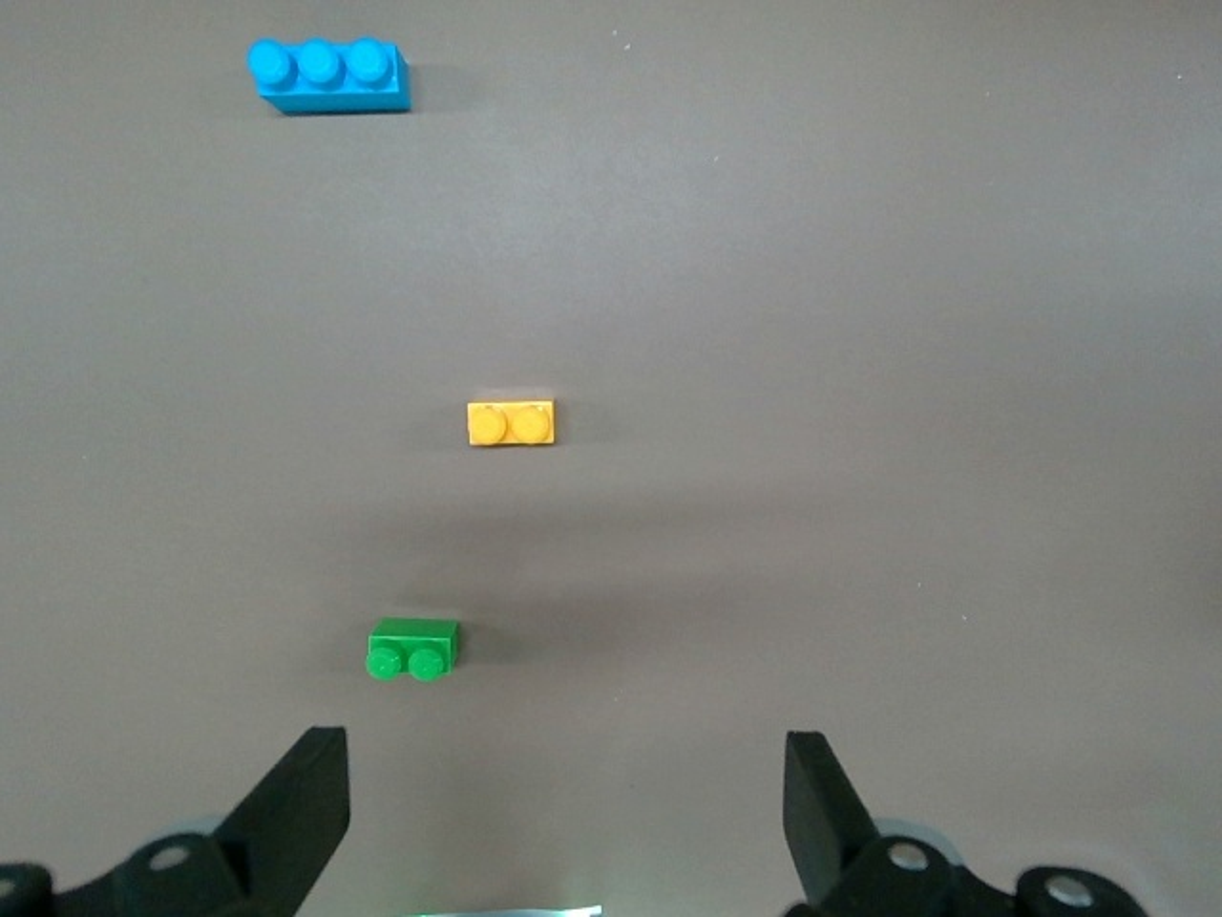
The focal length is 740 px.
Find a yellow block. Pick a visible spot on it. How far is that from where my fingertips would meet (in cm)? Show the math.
Where the fingertips would meet: pixel (570, 746), depth ≈ 16.4 cm
Yellow block: pixel (493, 421), depth ≈ 53.8 cm
Ahead = object depth - fingertip depth = 53.8 - 16.4 = 37.4 cm
Right of the fingertips ≈ -7.9 cm
Down from the fingertips ≈ -9.5 cm
Total distance = √(ahead² + right² + down²) = √(37.4² + (-7.9)² + (-9.5)²) = 39.4 cm
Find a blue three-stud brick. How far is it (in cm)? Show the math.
Location: (316, 77)
Edges: (254, 76), (407, 76)
Size in the image = 407 - 254 = 153 px
True size ≈ 9.8 cm
Depth = focal length · true size / size in the image = 740 · 9.8 / 153 = 47.4 cm
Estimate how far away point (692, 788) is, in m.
0.651
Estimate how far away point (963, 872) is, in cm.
11.4
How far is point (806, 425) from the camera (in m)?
0.598
